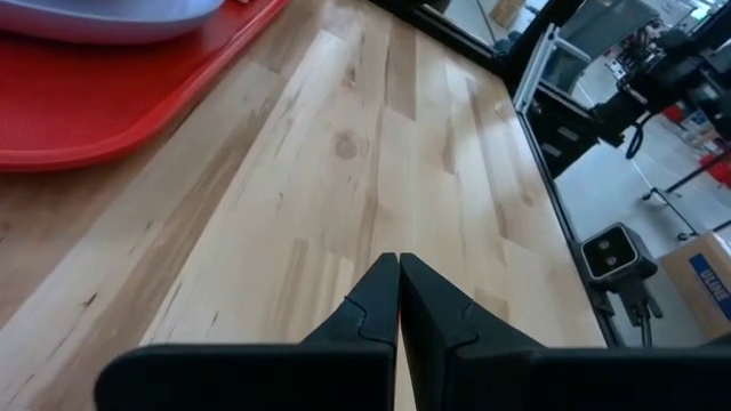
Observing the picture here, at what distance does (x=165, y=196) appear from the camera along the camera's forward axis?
0.655 ft

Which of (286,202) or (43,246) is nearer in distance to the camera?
(43,246)

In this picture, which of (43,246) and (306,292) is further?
(306,292)

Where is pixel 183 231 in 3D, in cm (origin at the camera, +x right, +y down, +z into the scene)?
(-9.6, 1.2, 19.2)

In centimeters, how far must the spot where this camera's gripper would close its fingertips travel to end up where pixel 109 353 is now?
12.4

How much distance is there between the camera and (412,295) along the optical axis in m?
0.08

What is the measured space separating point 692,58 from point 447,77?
0.43m

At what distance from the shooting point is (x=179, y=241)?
18.8cm

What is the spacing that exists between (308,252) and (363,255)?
3.8 cm

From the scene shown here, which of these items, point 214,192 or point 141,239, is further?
point 214,192

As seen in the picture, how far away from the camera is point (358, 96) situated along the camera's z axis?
371 mm

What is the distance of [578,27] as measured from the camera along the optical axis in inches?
92.08

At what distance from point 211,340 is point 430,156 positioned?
0.26 m

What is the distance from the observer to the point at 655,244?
2.85 m

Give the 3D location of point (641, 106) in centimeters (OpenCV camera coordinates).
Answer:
(50.1, -18.8, 67.1)

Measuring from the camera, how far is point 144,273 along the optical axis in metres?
0.17

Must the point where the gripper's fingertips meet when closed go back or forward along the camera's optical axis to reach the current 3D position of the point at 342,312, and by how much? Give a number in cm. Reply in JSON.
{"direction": "back", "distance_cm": 4.0}

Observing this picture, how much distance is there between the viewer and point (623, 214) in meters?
2.96

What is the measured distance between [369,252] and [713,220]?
14.898 ft

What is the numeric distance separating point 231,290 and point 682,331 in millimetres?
2865

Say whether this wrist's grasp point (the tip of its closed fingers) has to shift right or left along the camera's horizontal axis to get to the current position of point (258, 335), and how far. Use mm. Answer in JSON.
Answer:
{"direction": "left", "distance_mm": 63}

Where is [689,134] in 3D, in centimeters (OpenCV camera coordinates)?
(424.9, -99.0, 484.0)

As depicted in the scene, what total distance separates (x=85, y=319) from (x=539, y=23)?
68.5 centimetres

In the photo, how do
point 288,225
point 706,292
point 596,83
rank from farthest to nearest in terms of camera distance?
point 596,83 → point 706,292 → point 288,225

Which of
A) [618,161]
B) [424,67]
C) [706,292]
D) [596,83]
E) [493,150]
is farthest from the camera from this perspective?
[618,161]

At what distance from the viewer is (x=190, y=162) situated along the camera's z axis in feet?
0.73

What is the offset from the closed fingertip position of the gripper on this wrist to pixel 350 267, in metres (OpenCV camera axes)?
(-0.021, 0.017, 0.119)
